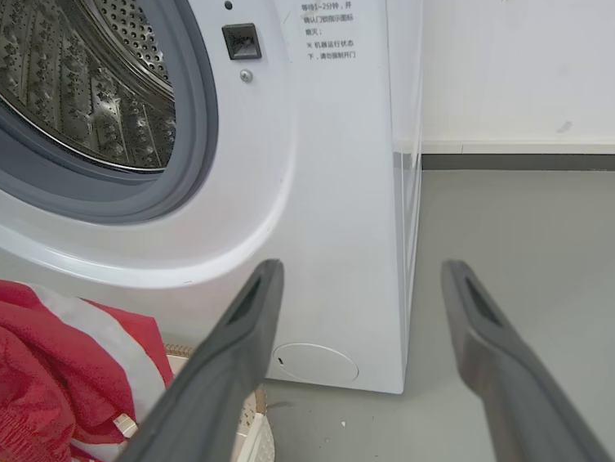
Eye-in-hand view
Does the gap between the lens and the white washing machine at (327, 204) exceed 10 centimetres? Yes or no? yes
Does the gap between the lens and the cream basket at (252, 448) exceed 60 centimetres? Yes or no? no
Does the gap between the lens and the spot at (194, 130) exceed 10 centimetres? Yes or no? yes
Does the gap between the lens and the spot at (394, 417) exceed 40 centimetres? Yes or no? yes
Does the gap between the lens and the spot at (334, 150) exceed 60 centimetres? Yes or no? no
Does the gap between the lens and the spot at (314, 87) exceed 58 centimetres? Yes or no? no
